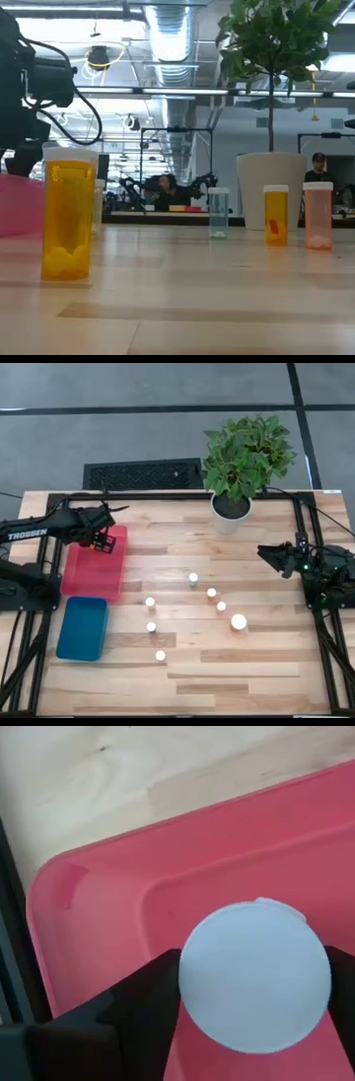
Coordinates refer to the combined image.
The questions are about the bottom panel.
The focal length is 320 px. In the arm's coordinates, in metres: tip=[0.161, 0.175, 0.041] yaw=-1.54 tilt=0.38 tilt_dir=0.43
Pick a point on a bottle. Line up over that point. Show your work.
Bottle: pixel (253, 975)
Going straight down, the gripper lands at: (248, 961)
Gap right in the picture ≈ 0.003 m
Gap up in the picture ≈ -0.001 m
Picture right, in the arm's axes = (cos(yaw), sin(yaw)) = (cos(-1.54), sin(-1.54)) = (0.031, -1.000)
Picture up, in the arm's axes = (-sin(yaw), cos(yaw)) = (1.000, 0.031)
Move = gap right · picture right + gap up · picture up = 0.003 · (0.031, -1.000) + (-0.001) · (1.000, 0.031) = (-0.001, -0.003) m
Goal = tip + move = (0.161, 0.175) + (-0.001, -0.003) = (0.160, 0.172) m
Distance to move = √((-0.001)² + (-0.003)²) = 0.003 m
Lined up before the move (within 0.02 m)? 0.003 < 0.02, so yes
